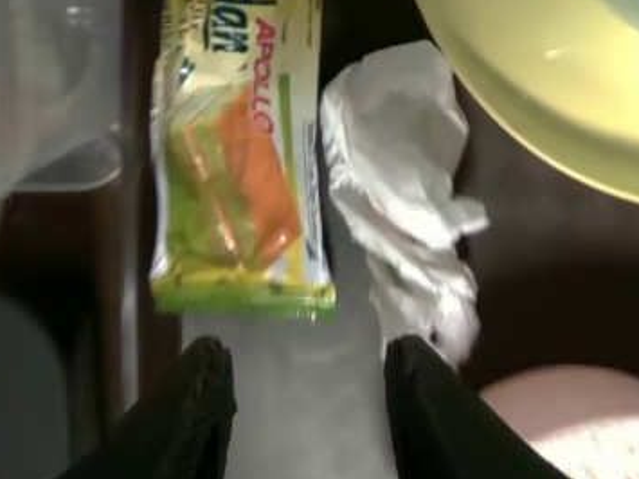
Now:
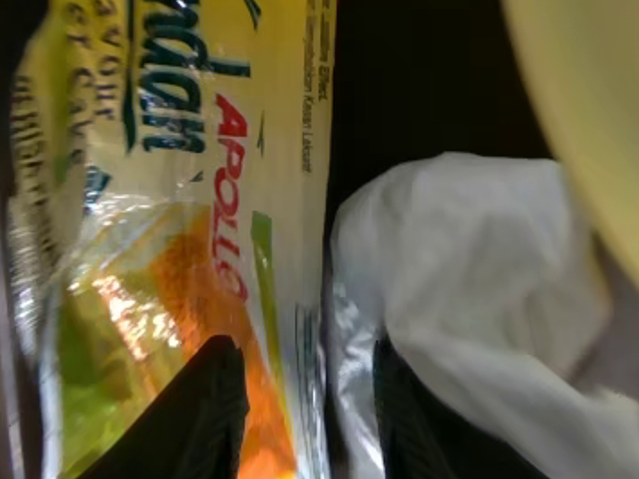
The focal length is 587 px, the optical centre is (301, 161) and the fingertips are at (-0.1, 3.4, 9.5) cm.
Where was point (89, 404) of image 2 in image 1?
[180, 197]
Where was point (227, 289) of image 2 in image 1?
[260, 129]
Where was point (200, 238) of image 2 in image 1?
[244, 103]
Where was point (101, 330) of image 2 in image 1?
[185, 159]
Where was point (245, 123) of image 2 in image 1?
[273, 30]
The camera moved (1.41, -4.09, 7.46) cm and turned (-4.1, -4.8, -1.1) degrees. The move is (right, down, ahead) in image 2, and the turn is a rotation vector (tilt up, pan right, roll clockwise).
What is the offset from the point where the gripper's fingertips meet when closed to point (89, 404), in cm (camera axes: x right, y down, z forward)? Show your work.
Match in image 1: (180, 197)
Lens distortion: small
With the camera's turn undone = (180, 197) rotated by (4.1, 4.8, 1.1) degrees = (230, 153)
Disparity in y = 153 − 404 = -251 px
Pixels from centre = 153 − 161 = -8 px
Depth = (focal length × move down − pixels from centre × move ahead) / disparity = (587 × (-4.09) − (-8) × 7.46) / (-251) = (-2400.83 − (-59.68)) / (-251) = -2341.15 / (-251) = 9.3 cm
Right of the camera = (x − centre x) × depth / focal length = (89 − 301) × 9.3 / 587 = -3.4 cm
Down from the camera = (y − centre y) × depth / focal length = (404 − 161) × 9.3 / 587 = 3.8 cm
From the fingertips = (right, down, depth) − fingertips = (-3.4, 3.8, 9.3) − (-0.1, 3.4, 9.5) = (-3.3, 0.4, -0.2) cm
Would the fingertips close on that exact spot? maybe
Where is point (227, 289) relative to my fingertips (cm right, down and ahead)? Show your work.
Match in image 1: (260, 129)
Lens distortion: small
With the camera's turn undone = (260, 129) rotated by (4.1, 4.8, 1.1) degrees = (310, 86)
Disparity in y = 86 − 289 = -203 px
Pixels from centre = 86 − 161 = -75 px
Depth = (focal length × move down − pixels from centre × move ahead) / disparity = (587 × (-4.09) − (-75) × 7.46) / (-203) = (-2400.83 − (-559.5)) / (-203) = -1841.33 / (-203) = 9.1 cm
Right of the camera = (x − centre x) × depth / focal length = (227 − 301) × 9.1 / 587 = -1.1 cm
Down from the camera = (y − centre y) × depth / focal length = (289 − 161) × 9.1 / 587 = 2.0 cm
From the fingertips = (right, down, depth) − fingertips = (-1.1, 2.0, 9.1) − (-0.1, 3.4, 9.5) = (-1.0, -1.4, -0.4) cm
Would the fingertips close on that exact spot? maybe
